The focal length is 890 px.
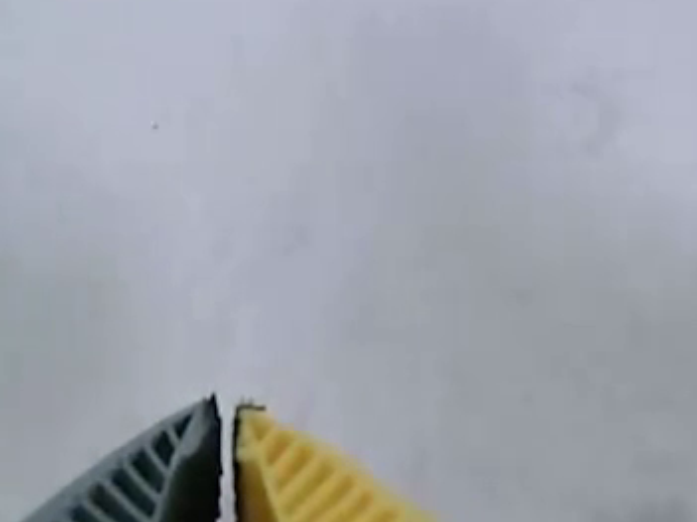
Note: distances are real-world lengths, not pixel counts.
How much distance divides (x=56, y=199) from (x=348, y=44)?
0.271 ft

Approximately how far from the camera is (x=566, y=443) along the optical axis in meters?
0.203

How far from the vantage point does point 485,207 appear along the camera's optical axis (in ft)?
0.718

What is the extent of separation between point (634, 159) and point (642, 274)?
30 mm

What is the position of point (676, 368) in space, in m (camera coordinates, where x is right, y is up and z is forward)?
(0.075, -0.025, 0.212)

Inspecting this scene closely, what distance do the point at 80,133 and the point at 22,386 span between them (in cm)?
6.2

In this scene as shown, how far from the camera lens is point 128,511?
0.102m

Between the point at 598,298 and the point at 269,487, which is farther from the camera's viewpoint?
the point at 598,298

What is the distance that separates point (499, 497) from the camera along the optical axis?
0.649 feet

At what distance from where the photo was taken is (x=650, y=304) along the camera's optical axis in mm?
216

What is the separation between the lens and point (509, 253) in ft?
0.708

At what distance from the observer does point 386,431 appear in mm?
199

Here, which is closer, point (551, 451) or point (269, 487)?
point (269, 487)

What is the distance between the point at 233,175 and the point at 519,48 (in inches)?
3.23

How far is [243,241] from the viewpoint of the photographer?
208 mm

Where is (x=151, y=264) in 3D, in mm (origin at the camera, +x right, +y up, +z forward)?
(-45, -1, 203)

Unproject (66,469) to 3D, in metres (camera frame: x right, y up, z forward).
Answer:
(-0.060, -0.044, 0.187)

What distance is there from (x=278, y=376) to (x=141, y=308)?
0.113 ft

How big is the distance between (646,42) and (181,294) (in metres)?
0.137

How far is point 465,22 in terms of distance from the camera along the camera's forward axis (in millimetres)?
235
